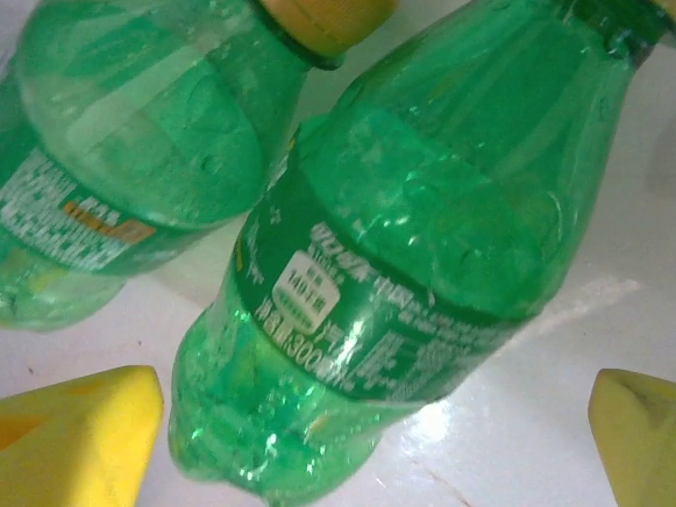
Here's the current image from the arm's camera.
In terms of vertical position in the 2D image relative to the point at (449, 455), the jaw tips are further up.
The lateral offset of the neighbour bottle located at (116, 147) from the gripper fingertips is 5cm left.
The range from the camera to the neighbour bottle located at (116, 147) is 9cm.
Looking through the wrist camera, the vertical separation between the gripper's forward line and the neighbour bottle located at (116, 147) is 5cm up.
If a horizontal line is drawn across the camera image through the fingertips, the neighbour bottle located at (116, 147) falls above it.
